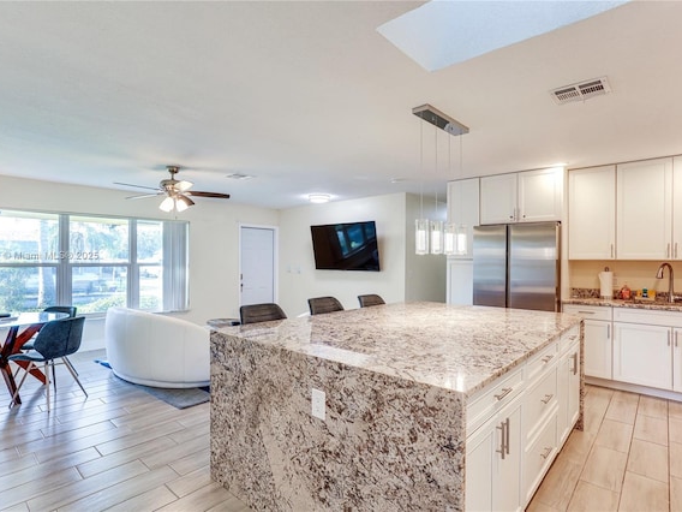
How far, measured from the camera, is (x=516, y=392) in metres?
1.88

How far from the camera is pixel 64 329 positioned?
11.2 ft

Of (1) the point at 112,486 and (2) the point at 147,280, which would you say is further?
(2) the point at 147,280

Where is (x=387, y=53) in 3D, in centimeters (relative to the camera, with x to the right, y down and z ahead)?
(23, -103, 191)

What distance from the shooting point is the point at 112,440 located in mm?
2775

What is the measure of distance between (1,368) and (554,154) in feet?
18.8

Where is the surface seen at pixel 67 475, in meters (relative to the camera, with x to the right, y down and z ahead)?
(-1.73, 1.39, 2.32)

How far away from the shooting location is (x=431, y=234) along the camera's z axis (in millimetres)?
2858

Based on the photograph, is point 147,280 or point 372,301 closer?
point 372,301

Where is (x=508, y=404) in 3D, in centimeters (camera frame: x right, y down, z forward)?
(78, 69, 177)

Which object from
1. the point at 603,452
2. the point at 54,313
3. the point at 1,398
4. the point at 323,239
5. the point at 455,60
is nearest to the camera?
the point at 455,60

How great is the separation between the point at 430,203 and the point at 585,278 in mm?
2668

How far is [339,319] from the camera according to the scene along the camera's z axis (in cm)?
287

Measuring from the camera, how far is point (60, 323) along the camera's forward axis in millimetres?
3357

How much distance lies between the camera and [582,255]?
4426mm

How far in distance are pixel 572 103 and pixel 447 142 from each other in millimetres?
1047

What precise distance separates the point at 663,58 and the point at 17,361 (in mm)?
5350

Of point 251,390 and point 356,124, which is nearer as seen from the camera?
point 251,390

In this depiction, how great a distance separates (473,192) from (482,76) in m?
2.88

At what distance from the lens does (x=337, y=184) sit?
17.5 feet

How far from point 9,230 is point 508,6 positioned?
6.08 metres

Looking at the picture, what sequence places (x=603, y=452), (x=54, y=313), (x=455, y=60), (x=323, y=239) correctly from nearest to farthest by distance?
(x=455, y=60) → (x=603, y=452) → (x=54, y=313) → (x=323, y=239)

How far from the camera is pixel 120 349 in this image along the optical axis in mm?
4002
